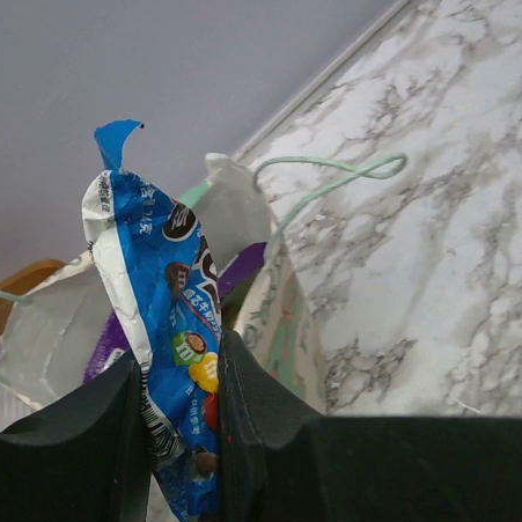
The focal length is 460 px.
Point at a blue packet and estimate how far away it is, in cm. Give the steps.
Pixel: (152, 257)
Endpoints: (113, 122), (218, 489)
Apparent span = √((218 - 113)² + (489 - 122)²) = 382 px
Actual span ≈ 9.7 cm
Distance from the camera = focal length · actual span / apparent span = 460 · 9.7 / 382 = 11.7 cm
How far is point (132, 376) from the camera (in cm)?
10.2
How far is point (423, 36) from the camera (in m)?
0.606
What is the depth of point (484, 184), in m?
0.488
